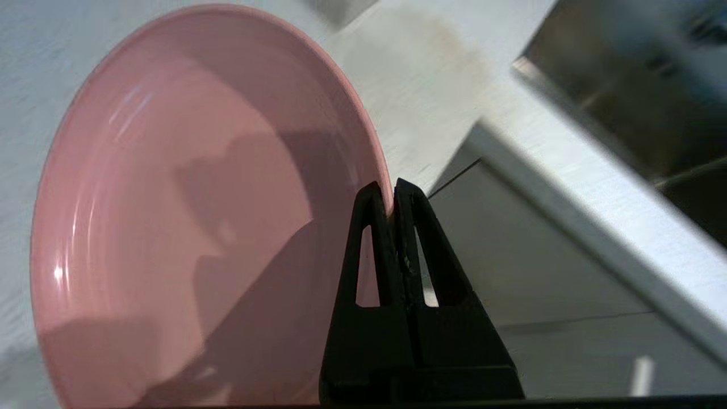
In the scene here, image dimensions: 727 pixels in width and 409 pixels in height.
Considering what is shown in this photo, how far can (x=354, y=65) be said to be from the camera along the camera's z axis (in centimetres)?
37.5

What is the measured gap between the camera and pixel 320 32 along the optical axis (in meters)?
0.38

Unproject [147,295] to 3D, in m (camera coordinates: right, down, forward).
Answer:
(-0.111, 0.044, 0.189)

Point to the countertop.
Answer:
(431, 96)

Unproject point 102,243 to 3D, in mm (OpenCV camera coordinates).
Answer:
(-137, 18, 192)

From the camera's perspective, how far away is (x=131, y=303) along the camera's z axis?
0.19 meters

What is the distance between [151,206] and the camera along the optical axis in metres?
0.19

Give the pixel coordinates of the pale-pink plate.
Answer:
(193, 216)

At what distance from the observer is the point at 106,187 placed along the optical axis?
0.19 metres

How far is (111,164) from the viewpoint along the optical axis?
0.19 metres

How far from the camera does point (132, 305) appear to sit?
188 millimetres

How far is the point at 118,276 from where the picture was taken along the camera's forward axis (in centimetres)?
19.0
